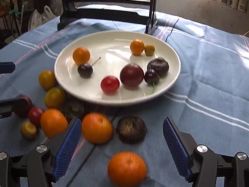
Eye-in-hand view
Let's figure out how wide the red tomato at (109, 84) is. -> Around 3.0 cm across.
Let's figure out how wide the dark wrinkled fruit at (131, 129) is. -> Around 4.1 cm across.
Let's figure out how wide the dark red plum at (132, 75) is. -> Around 4.1 cm across.
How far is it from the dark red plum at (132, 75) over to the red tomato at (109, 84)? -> 3.9 cm or so.
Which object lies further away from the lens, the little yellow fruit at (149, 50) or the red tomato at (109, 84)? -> The little yellow fruit is further away.
